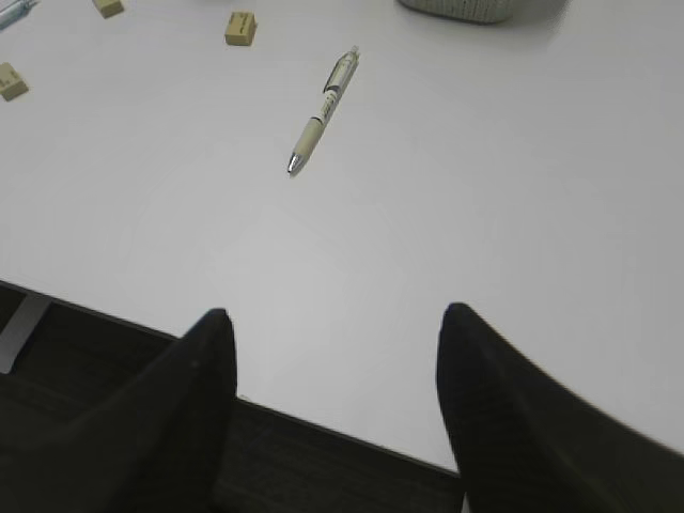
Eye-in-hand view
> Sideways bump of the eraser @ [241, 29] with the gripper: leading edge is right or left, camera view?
left
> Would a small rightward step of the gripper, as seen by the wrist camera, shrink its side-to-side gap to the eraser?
no
